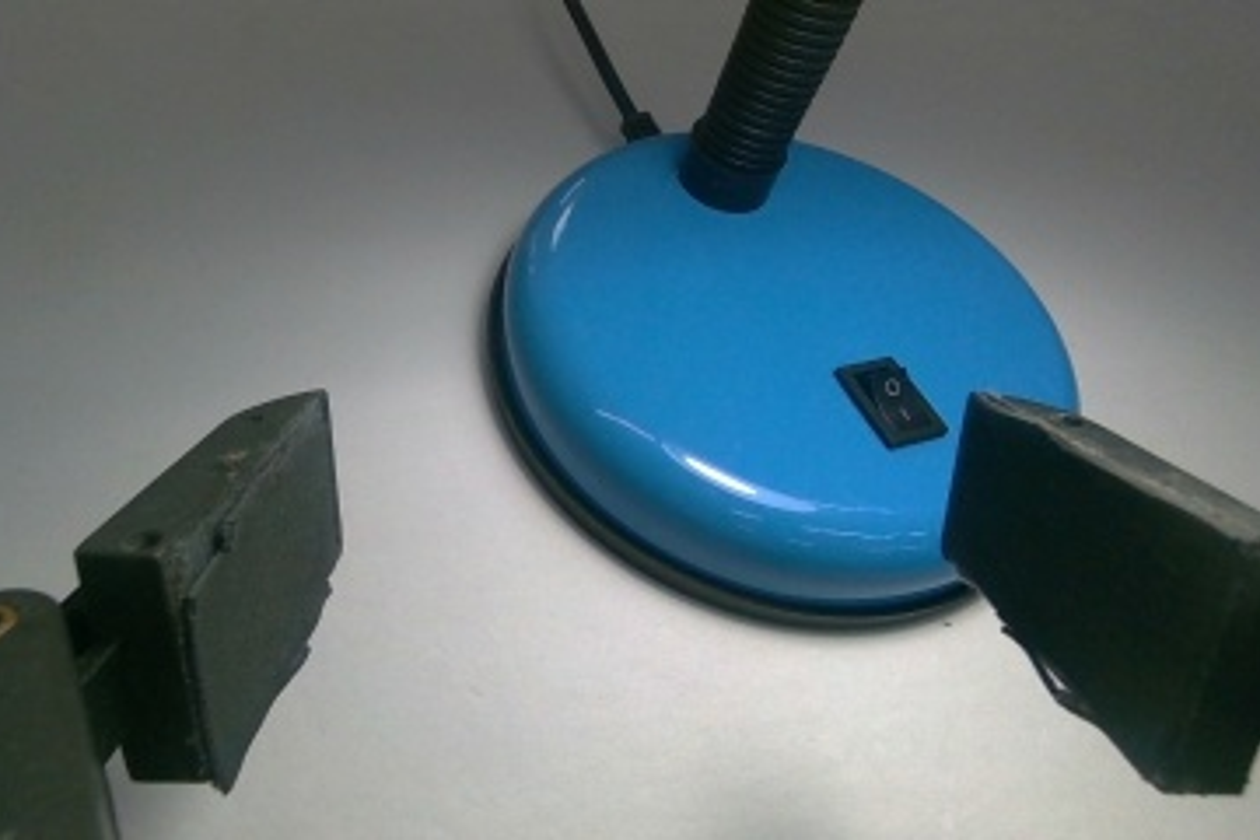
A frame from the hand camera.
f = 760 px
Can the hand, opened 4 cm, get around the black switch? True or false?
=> true
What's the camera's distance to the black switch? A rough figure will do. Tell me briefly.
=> 15 cm.
